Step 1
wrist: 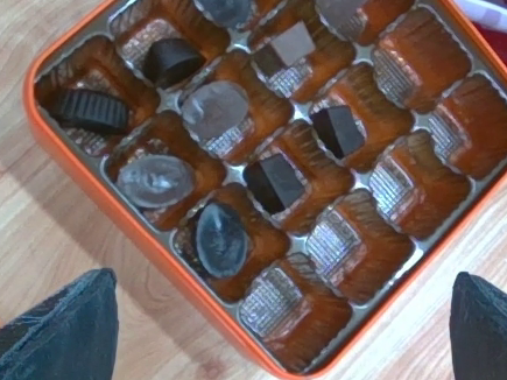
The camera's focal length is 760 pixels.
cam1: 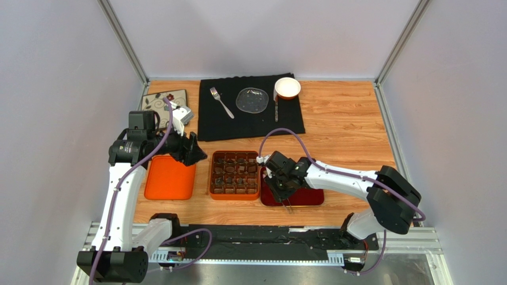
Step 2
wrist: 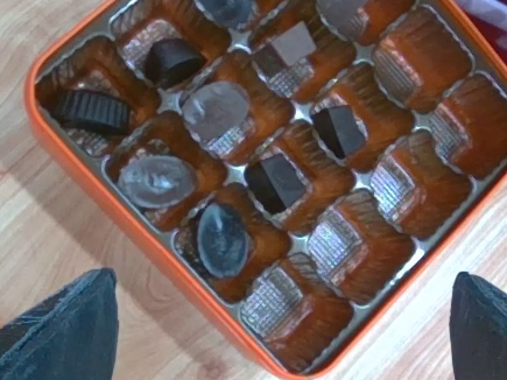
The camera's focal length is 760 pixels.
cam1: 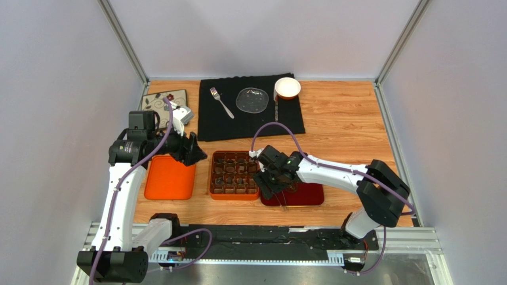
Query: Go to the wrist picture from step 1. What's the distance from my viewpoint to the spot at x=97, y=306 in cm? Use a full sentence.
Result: The distance between the camera and the spot at x=97, y=306 comes out to 13.1cm.
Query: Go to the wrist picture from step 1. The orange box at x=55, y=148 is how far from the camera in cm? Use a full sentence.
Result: The distance between the lens and the orange box at x=55, y=148 is 32.0cm.
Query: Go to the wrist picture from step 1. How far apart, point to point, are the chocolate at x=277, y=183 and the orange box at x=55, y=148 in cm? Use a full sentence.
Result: The real-world distance between the chocolate at x=277, y=183 and the orange box at x=55, y=148 is approximately 10.3cm.
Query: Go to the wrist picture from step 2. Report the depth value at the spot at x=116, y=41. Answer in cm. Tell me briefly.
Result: The spot at x=116, y=41 lies at roughly 33.2cm from the camera.
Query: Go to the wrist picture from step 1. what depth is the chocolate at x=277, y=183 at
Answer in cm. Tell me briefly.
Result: The chocolate at x=277, y=183 is at a depth of 36.0cm.
